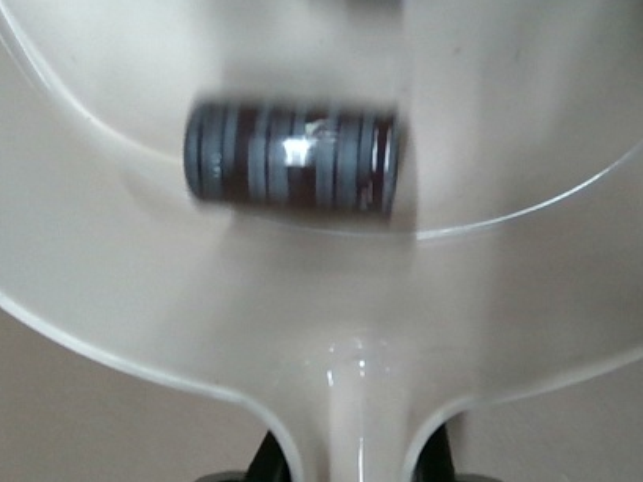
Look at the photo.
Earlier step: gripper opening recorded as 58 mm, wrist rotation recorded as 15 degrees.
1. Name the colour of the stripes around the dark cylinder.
Bluish grey
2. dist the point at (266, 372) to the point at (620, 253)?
9.1 centimetres
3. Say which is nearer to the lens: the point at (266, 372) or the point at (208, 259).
the point at (266, 372)
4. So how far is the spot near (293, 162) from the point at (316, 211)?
1.6 centimetres
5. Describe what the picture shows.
A dark striped cylinder lies on its side in a glossy off-white, pan-like item with a narrow handle, above a plain beige surface.
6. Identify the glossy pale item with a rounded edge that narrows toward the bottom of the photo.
It is a shallow, pan-like or scoop-like item with a narrow handle.
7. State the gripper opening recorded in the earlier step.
The gripper opening was recorded as 58 mm.
